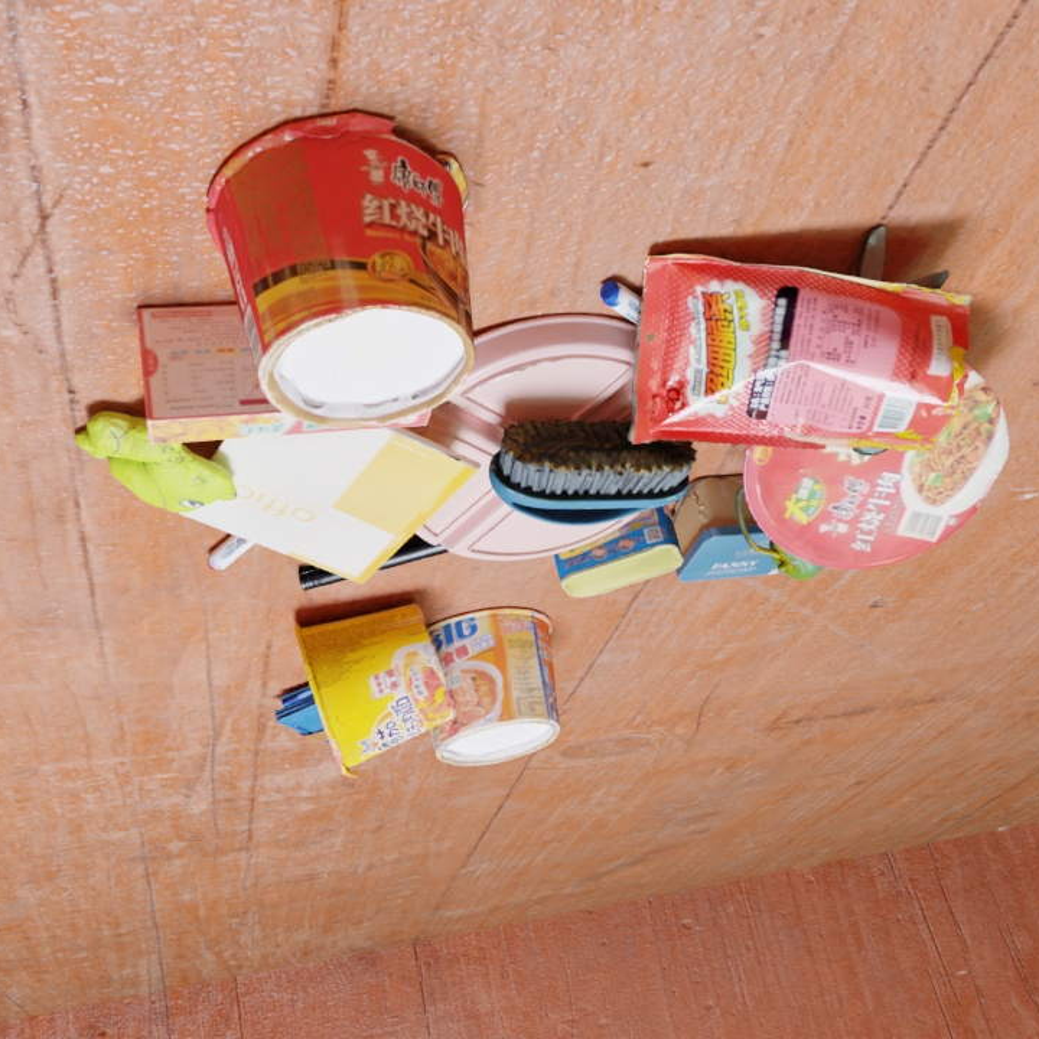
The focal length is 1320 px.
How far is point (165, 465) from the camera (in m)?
0.836
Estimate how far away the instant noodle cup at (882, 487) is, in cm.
98.0
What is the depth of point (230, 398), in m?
0.745
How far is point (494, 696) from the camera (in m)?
1.228
